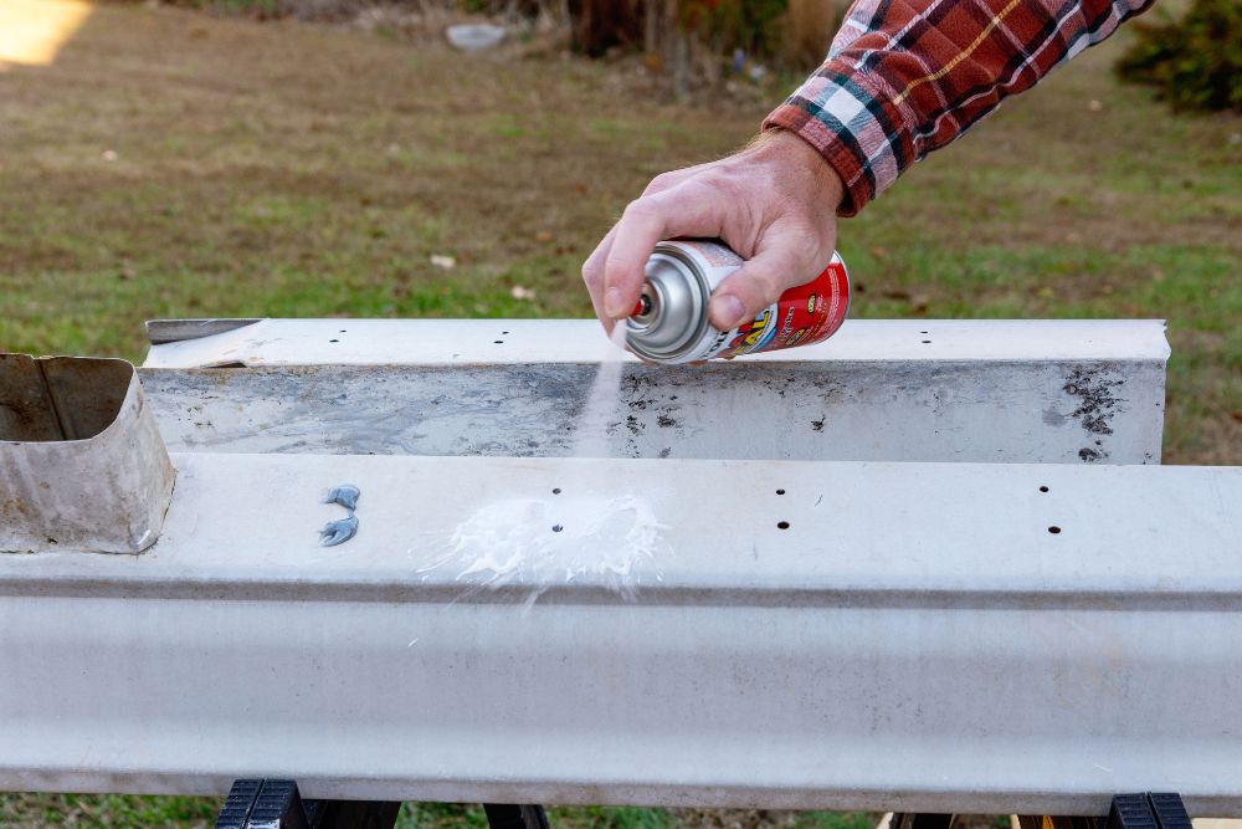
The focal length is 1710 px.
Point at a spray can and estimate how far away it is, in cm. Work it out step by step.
Position in the image: (692, 291)
Opposite edges: (635, 306), (848, 308)
Size in pixels = √((848 − 635)² + (308 − 306)²) = 213 px
True size ≈ 13.3 cm
Depth = focal length × true size / size in pixels = 1710 × 13.3 / 213 = 106.8 cm
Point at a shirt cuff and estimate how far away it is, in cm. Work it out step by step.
Position in the image: (847, 132)
Opposite edges: (806, 81), (889, 184)
Size in pixels = √((889 − 806)² + (184 − 81)²) = 132 px
True size ≈ 9.0 cm
Depth = focal length × true size / size in pixels = 1710 × 9.0 / 132 = 116.6 cm
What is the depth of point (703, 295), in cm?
104.6
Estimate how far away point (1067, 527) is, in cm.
98.4
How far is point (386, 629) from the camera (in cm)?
97.8
